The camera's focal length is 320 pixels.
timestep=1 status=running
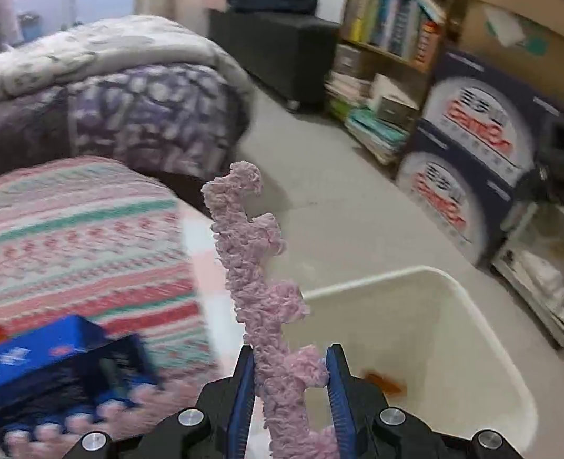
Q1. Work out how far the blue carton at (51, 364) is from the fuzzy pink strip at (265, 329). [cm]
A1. 15.9 cm

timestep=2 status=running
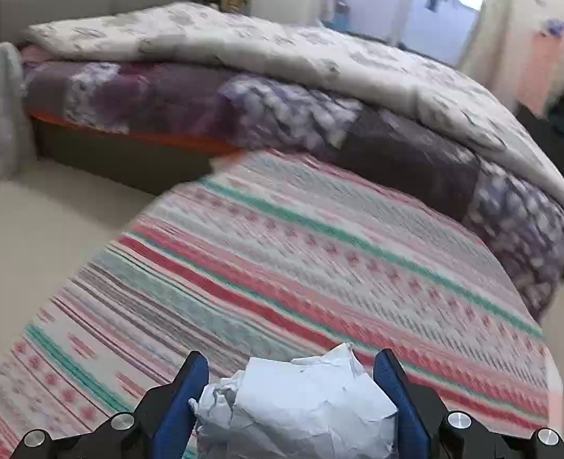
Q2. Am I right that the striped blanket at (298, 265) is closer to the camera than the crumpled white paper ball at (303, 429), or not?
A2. no

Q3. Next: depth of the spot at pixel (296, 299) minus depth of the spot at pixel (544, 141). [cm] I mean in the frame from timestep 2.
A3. -100.7 cm

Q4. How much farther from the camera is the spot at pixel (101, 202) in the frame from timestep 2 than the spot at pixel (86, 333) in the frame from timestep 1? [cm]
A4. 65.4 cm

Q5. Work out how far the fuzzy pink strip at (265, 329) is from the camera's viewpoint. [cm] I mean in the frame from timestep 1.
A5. 11.8 cm

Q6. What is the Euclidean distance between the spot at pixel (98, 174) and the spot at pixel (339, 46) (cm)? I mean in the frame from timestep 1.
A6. 101.6 cm

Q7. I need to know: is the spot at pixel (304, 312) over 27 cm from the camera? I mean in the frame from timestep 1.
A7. no

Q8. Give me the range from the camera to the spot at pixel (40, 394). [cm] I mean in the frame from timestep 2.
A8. 21.2 cm

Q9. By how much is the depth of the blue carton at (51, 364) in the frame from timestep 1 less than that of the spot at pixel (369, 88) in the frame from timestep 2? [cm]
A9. 44.2 cm

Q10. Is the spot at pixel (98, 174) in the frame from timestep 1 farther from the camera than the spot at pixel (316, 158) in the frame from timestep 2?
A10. no

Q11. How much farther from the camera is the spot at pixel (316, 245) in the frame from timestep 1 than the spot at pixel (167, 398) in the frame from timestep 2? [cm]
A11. 64.2 cm

